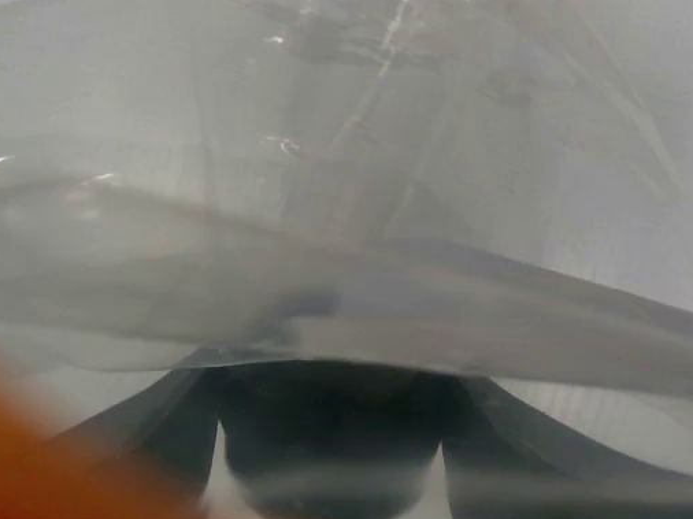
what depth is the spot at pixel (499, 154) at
approximately 8.0 inches
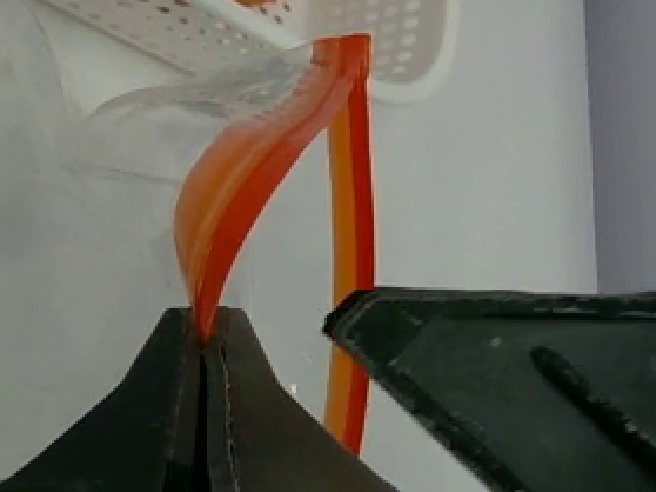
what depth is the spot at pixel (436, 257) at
approximately 23.1 inches
